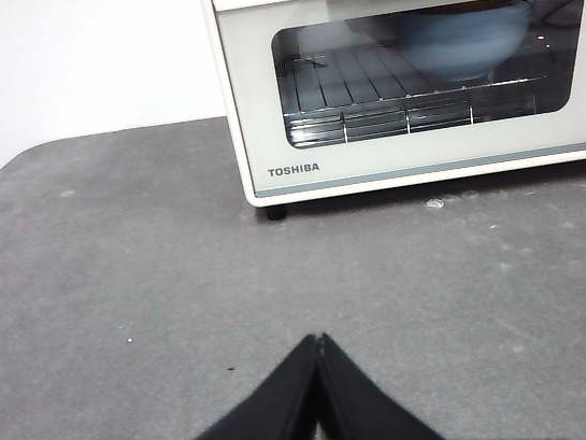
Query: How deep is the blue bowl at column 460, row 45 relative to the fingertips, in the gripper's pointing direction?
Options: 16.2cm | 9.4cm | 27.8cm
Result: 27.8cm
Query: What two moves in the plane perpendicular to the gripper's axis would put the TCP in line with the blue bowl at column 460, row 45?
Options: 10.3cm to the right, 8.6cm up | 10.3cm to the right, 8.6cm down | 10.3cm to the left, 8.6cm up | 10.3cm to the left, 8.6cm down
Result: 10.3cm to the right, 8.6cm up
